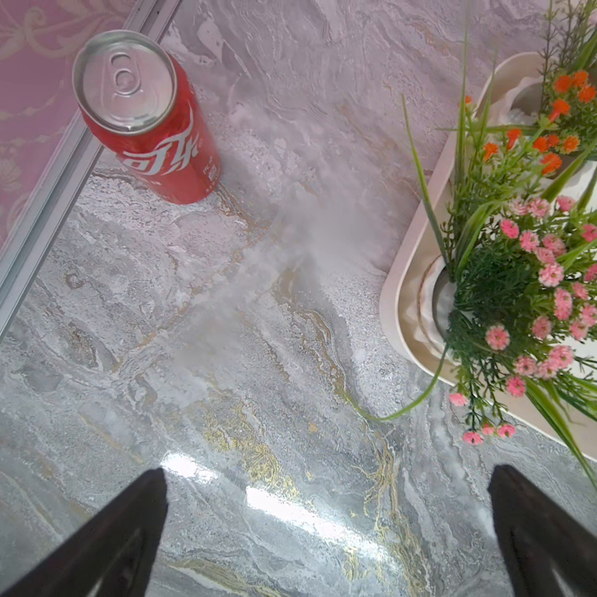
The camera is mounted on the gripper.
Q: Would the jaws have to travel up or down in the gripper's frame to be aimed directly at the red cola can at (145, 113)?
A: up
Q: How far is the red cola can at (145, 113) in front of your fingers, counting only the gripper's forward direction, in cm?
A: 14.5 cm
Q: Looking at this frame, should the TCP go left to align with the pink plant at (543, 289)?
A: no
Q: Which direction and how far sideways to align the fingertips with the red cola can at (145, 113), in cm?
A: left by 10.2 cm
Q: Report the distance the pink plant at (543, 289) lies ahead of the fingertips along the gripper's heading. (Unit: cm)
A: 8.8 cm
